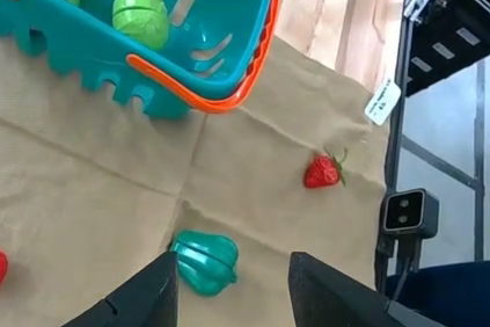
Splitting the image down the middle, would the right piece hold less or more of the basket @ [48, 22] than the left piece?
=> less
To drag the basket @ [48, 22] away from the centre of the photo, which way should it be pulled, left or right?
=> left
